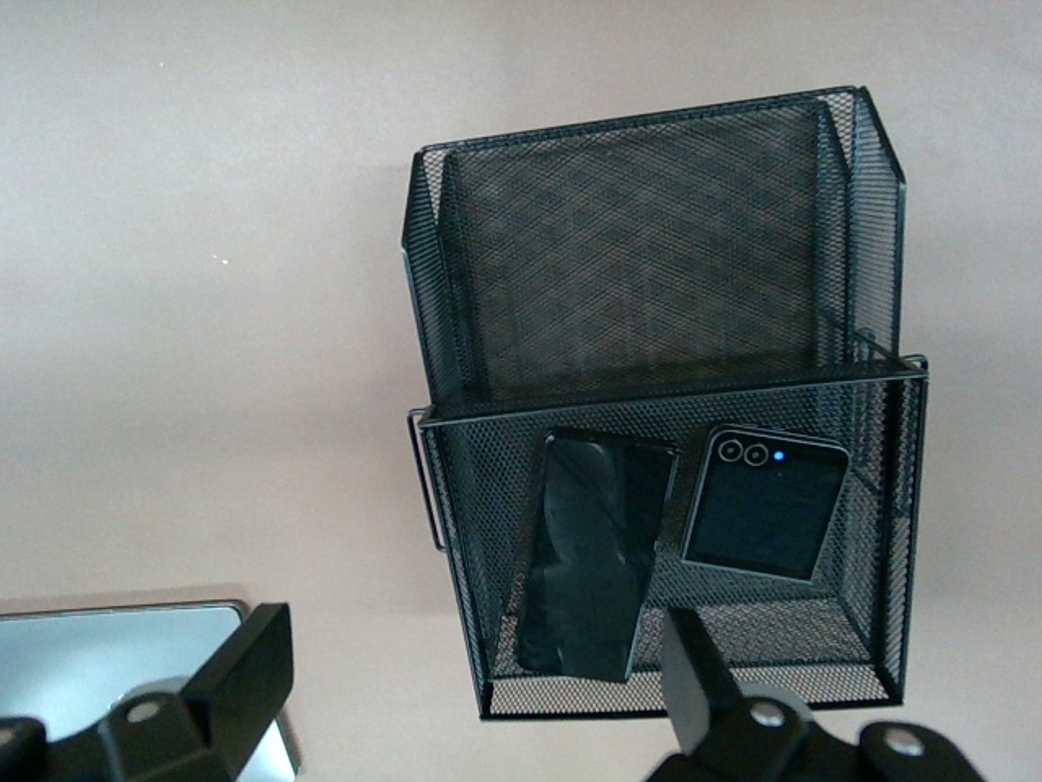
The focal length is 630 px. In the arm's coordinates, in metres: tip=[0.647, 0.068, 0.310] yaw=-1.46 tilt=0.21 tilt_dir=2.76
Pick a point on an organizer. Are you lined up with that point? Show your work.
Organizer: pixel (671, 276)
Spot straight below the gripper: (548, 348)
Error right in the image ≈ 0.085 m
Error up in the image ≈ 0.052 m
Image right, in the arm's axes = (cos(yaw), sin(yaw)) = (cos(-1.46), sin(-1.46)) = (0.111, -0.994)
Image up, in the arm's axes = (-sin(yaw), cos(yaw)) = (0.994, 0.111)
Move = error right · image right + error up · image up = 0.085 · (0.111, -0.994) + 0.052 · (0.994, 0.111) = (0.061, -0.079) m
New position = tip + move = (0.647, 0.068) + (0.061, -0.079) = (0.708, -0.011) m
Distance to move = √(0.061² + (-0.079)²) = 0.100 m
Lined up (within 0.02 m)? 0.100 ≥ 0.02, so no
